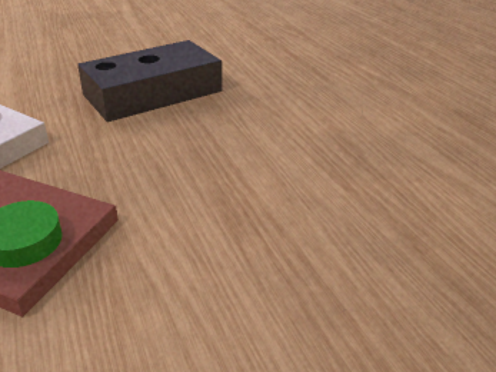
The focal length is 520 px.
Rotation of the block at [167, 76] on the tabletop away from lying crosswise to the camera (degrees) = 33
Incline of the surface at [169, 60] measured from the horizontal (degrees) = 0
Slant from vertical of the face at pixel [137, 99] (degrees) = 0
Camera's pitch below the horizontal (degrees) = 36
